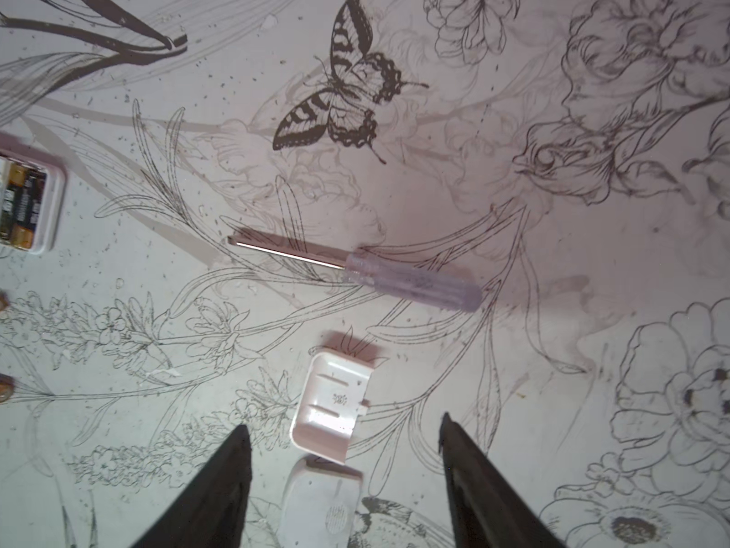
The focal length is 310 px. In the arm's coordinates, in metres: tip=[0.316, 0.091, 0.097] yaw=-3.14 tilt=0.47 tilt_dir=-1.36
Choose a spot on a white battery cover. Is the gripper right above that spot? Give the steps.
White battery cover: pixel (331, 403)
Going straight down, the gripper lands at: (356, 363)
Offset right in the image ≈ -0.015 m
Offset up in the image ≈ -0.025 m
Image right, in the arm's axes = (cos(yaw), sin(yaw)) = (cos(-3.14), sin(-3.14)) = (-1.000, -0.002)
Image up, in the arm's axes = (-sin(yaw), cos(yaw)) = (0.002, -1.000)
Move = offset right × image right + offset up × image up = -0.015 × (-1.000, -0.002) + (-0.025) × (0.002, -1.000) = (0.015, 0.025) m
Goal = tip + move = (0.316, 0.091) + (0.015, 0.025) = (0.331, 0.116) m
Length of the move = √(0.015² + 0.025²) = 0.029 m
Lined up (within 0.02 m)? 0.029 ≥ 0.02, so no
